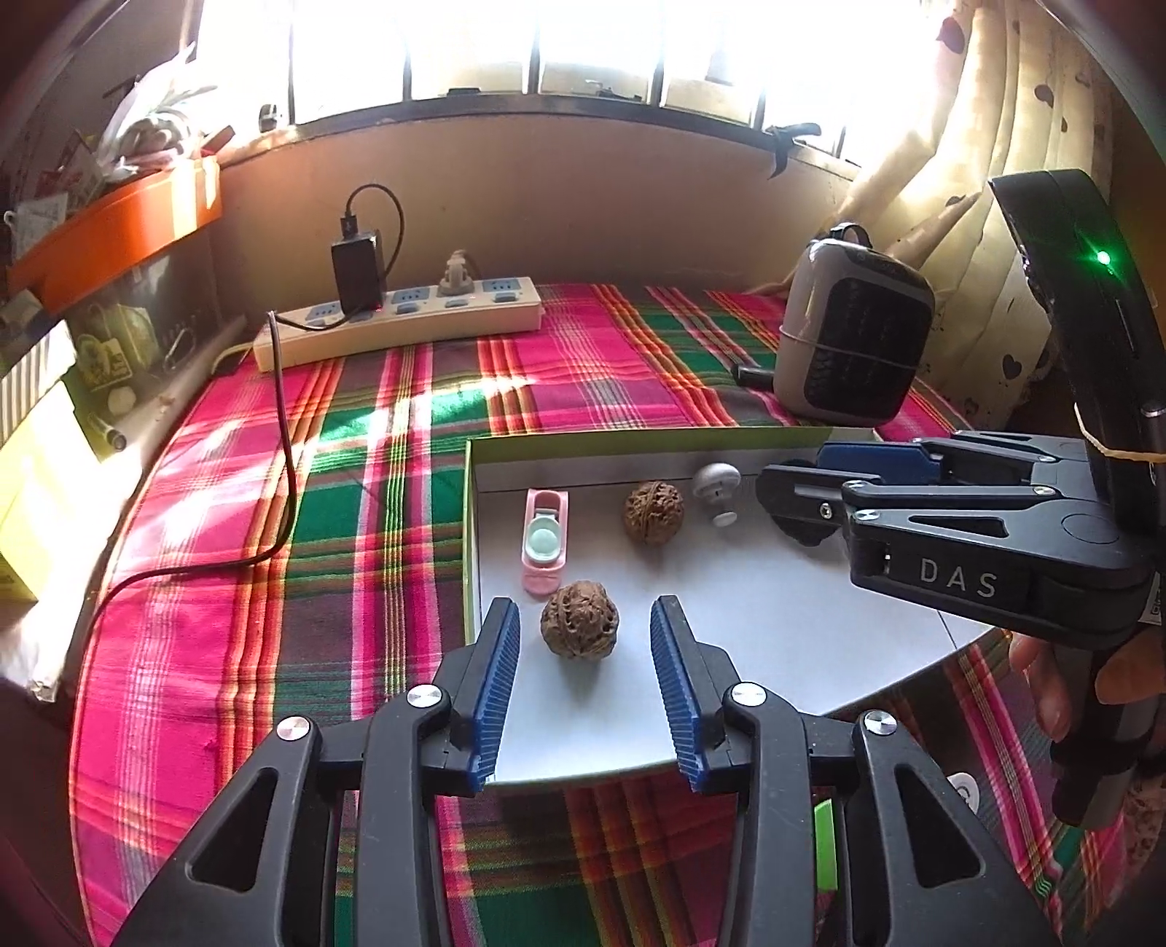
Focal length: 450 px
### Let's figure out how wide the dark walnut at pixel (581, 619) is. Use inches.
Roughly 1.1 in

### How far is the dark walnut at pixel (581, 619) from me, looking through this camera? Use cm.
Roughly 15.0 cm

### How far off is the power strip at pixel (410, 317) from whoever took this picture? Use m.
Roughly 0.322 m

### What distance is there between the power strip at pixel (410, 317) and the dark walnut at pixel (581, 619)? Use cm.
Roughly 28.8 cm

